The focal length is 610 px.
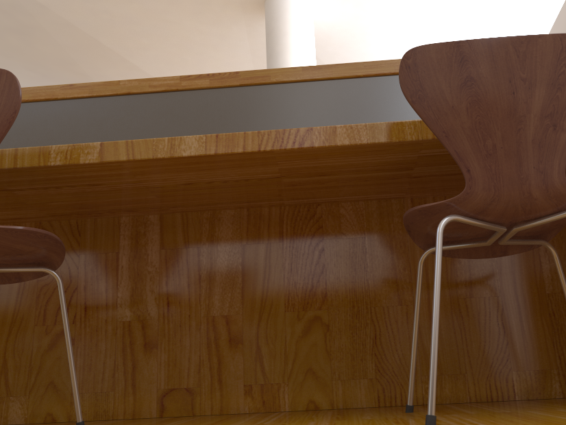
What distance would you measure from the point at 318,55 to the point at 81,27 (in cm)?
239

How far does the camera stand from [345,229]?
1714mm

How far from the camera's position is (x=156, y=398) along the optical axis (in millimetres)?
1649

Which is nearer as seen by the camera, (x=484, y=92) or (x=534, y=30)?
(x=484, y=92)

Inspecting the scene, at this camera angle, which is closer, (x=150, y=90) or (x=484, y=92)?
(x=484, y=92)

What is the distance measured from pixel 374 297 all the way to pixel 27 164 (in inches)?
36.6

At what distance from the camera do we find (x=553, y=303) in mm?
1605

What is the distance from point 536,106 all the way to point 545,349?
0.76 m

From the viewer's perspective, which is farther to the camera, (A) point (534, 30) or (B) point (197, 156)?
(A) point (534, 30)

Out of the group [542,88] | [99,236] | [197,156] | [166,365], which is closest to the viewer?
[542,88]

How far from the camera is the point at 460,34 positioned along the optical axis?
5579 mm

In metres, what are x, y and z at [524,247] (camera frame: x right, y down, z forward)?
(0.55, 0.08, 1.37)

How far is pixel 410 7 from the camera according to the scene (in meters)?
5.24

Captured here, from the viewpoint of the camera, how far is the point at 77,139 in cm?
192

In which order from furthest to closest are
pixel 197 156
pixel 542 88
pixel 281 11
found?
pixel 281 11, pixel 197 156, pixel 542 88

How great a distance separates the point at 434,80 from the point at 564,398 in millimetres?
933

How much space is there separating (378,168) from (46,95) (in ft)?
3.73

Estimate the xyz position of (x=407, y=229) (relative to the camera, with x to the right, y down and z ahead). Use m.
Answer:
(0.27, 0.04, 1.32)

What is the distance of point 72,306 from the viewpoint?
1737 mm

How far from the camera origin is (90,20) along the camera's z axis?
19.6 ft

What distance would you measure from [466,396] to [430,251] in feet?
1.53

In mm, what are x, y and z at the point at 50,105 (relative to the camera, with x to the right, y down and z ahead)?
(-742, -343, 1961)

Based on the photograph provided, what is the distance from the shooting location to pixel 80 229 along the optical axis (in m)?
1.79
